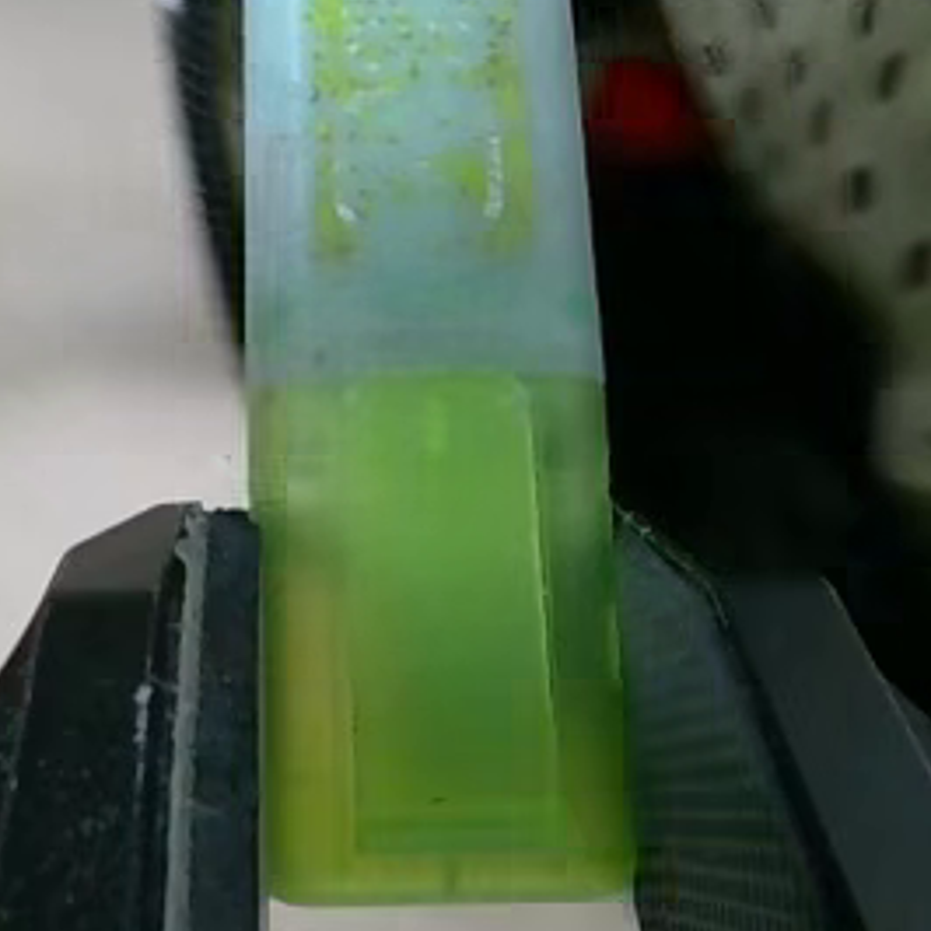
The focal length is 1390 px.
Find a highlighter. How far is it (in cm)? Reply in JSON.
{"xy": [411, 260], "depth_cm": 9.3}
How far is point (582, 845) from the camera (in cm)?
8.3
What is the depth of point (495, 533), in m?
0.088
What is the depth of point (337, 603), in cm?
8.7
